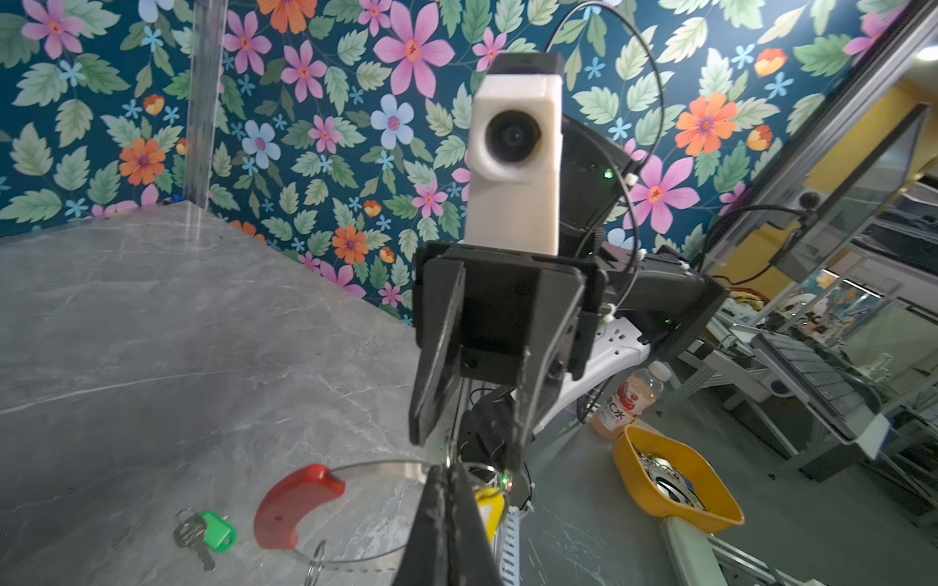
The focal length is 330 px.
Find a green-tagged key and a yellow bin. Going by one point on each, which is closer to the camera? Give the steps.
Green-tagged key: pixel (220, 533), depth ≈ 33.6 cm
Yellow bin: pixel (721, 515), depth ≈ 65.6 cm
Depths: 33.6 < 65.6
Answer: green-tagged key
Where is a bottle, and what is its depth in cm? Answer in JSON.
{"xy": [640, 391], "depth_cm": 68.3}
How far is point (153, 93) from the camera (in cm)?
58.9
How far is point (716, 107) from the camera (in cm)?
53.2
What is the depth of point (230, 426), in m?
0.420
